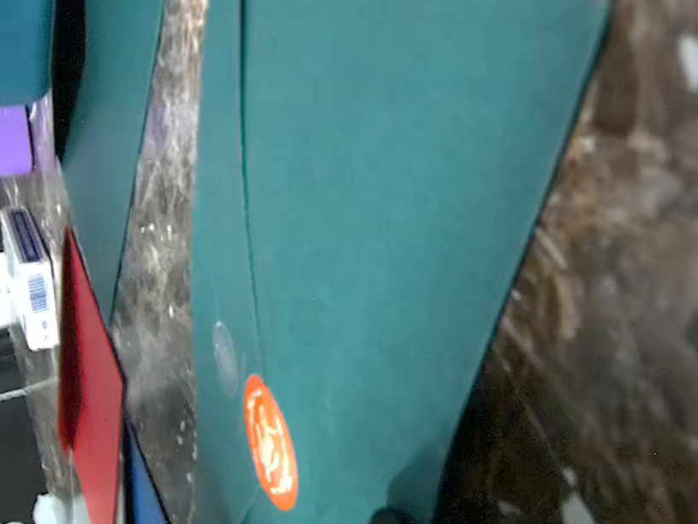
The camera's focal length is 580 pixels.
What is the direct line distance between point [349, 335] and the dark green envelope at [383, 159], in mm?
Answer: 34
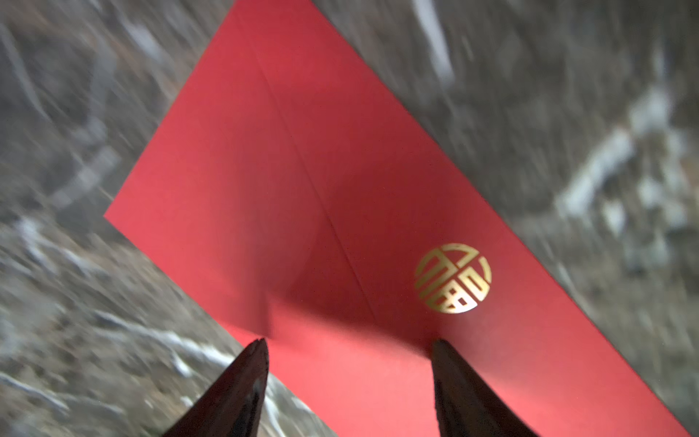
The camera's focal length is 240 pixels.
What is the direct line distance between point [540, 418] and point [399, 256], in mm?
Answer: 83
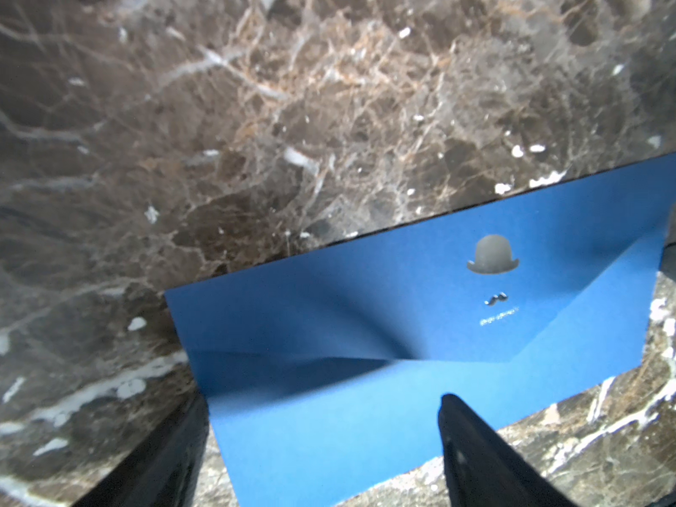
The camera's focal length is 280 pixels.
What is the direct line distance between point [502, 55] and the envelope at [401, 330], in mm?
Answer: 94
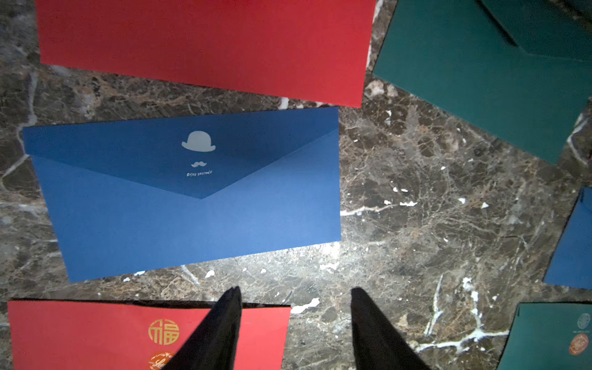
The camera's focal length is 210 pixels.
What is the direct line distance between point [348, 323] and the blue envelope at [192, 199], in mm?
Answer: 190
